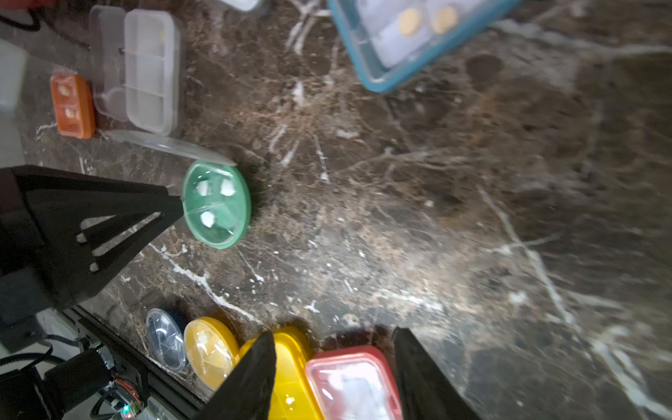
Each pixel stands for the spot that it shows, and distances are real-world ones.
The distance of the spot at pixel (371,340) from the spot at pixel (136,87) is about 297 millimetres.
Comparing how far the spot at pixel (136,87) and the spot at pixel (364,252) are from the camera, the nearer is the spot at pixel (364,252).
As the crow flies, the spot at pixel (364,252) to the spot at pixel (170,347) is 264 millimetres.
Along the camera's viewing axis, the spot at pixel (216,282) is 246 millimetres out.
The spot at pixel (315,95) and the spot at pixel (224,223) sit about 134 millimetres from each other.
